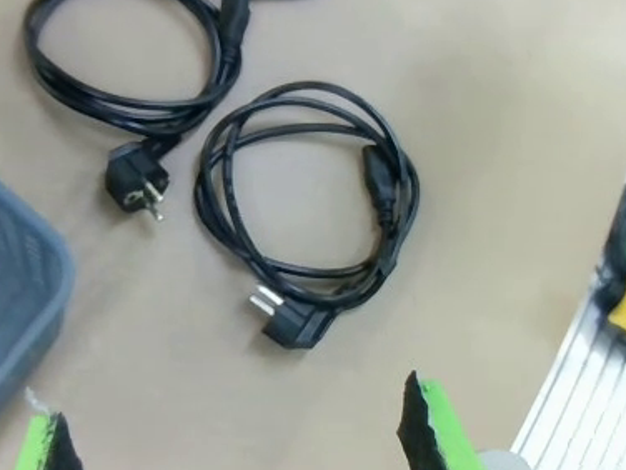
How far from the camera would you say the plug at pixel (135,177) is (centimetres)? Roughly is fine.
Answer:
37 centimetres
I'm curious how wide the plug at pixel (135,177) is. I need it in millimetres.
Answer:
41 millimetres
